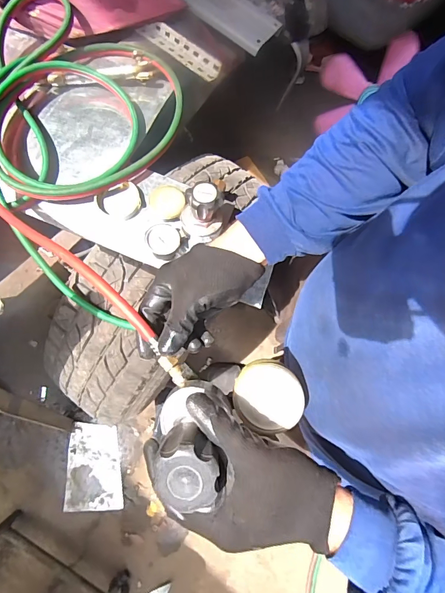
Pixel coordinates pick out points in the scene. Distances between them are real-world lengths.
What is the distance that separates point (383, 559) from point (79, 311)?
0.547m

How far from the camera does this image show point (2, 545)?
1.239 m

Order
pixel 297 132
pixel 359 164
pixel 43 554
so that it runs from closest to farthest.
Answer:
pixel 359 164, pixel 43 554, pixel 297 132

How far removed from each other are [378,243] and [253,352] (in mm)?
1135

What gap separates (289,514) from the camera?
328 mm

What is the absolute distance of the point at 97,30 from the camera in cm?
68.3

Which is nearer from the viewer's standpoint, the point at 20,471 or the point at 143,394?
the point at 143,394

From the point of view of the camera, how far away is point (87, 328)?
66.7 cm

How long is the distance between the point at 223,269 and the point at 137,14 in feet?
2.362

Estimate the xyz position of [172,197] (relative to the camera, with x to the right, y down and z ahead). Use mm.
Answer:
(-93, -190, 631)

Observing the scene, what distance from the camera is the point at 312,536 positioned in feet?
1.103

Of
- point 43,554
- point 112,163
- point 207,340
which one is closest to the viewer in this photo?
point 207,340

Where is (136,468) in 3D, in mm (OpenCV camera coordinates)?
(-306, 571, 1326)

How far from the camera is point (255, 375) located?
388 mm

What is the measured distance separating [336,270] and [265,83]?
1399mm

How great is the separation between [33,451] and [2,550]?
28.1 centimetres

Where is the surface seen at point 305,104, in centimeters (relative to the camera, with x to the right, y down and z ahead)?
(39.0, -91.3, 156.6)

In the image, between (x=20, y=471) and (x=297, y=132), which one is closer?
(x=20, y=471)

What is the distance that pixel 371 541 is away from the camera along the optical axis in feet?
1.059

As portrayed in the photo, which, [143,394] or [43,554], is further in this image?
[43,554]

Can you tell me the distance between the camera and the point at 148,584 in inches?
50.92

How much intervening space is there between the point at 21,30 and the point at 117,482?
1375mm

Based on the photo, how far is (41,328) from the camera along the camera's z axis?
1343 mm
